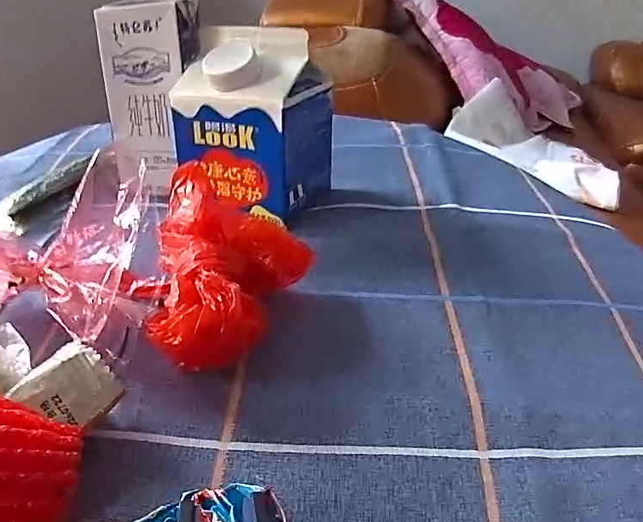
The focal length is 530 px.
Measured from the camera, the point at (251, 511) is 4.0 in away.
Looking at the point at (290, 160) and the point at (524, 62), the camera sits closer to the point at (290, 160).
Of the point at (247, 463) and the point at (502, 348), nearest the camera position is the point at (247, 463).
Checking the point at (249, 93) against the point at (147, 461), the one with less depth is the point at (147, 461).
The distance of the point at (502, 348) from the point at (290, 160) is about 5.7 in.
